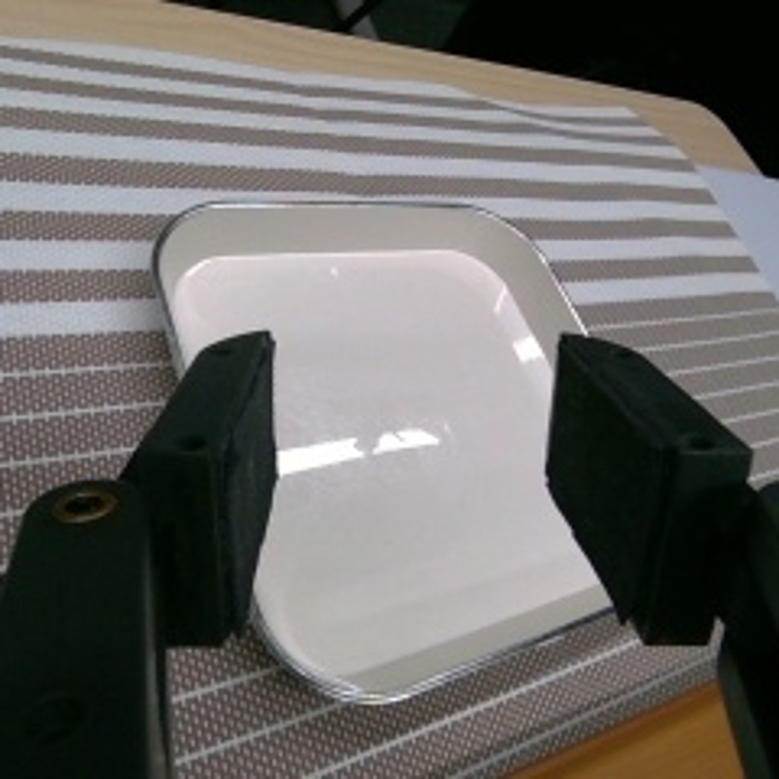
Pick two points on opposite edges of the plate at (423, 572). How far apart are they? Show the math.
Real span ≈ 15.2 cm
Opposite edges: (336, 203), (476, 666)
Span in pixels = √((476 - 336)² + (666 - 203)²) = 484 px
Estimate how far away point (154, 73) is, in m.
0.267
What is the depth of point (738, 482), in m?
0.078
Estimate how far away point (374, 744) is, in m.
0.171
